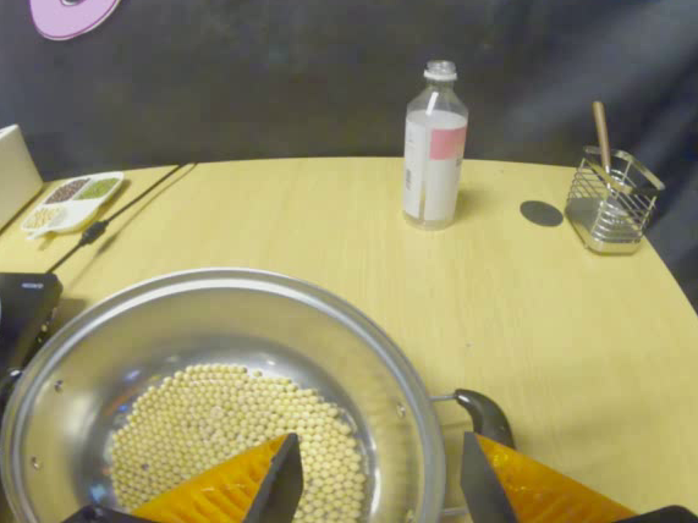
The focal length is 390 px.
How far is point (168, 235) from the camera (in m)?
0.409
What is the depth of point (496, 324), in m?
0.308
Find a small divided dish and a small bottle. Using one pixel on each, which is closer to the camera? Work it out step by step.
Small divided dish: pixel (78, 197), depth ≈ 45.7 cm
Small bottle: pixel (438, 114), depth ≈ 31.8 cm
Depths: 31.8 < 45.7
Answer: small bottle
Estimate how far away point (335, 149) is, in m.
0.526
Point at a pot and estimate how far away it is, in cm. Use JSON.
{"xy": [209, 315], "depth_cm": 25.1}
